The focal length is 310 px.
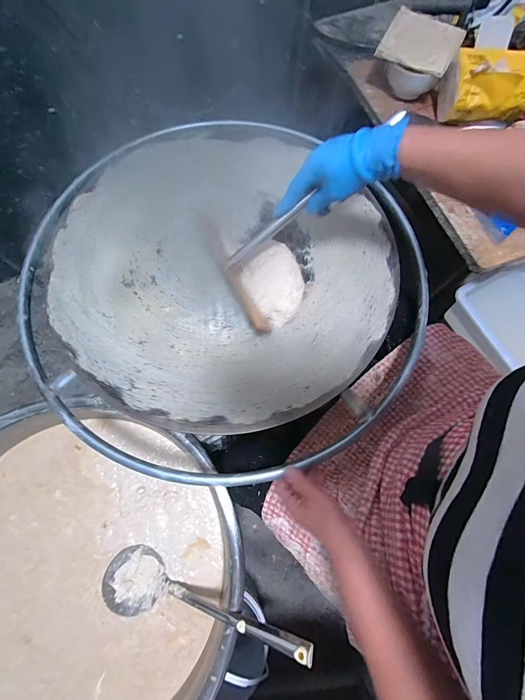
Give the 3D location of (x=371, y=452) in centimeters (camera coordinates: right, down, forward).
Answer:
(19.6, 18.5, 55.5)

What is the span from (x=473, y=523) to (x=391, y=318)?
32.2cm

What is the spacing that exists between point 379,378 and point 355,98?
645 millimetres

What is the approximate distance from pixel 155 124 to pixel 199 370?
83.1cm

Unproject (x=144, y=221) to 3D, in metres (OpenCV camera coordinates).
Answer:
(-0.204, -0.222, 0.532)

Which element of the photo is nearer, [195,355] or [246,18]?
[195,355]

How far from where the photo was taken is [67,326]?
1.554 ft

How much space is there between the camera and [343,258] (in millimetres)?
523

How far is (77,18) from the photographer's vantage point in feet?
2.035

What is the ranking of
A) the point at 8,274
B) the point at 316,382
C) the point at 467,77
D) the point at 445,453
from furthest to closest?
the point at 8,274, the point at 467,77, the point at 316,382, the point at 445,453

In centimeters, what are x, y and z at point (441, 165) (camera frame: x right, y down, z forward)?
(19.8, -20.4, 34.1)

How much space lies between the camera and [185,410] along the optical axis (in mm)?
439

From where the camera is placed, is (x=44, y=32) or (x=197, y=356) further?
(x=44, y=32)

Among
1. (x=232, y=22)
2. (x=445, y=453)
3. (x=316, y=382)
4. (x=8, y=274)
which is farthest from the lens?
(x=8, y=274)

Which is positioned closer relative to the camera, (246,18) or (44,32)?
(44,32)

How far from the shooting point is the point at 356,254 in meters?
0.526

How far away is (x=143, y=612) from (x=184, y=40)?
125.0 centimetres

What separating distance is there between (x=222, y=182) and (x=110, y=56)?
48.3 cm

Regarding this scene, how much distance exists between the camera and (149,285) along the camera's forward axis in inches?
19.68

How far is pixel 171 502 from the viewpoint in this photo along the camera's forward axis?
60.4cm

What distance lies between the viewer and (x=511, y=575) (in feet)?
0.636

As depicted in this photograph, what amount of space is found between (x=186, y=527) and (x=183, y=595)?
0.104 m

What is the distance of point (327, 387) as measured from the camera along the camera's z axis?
452mm
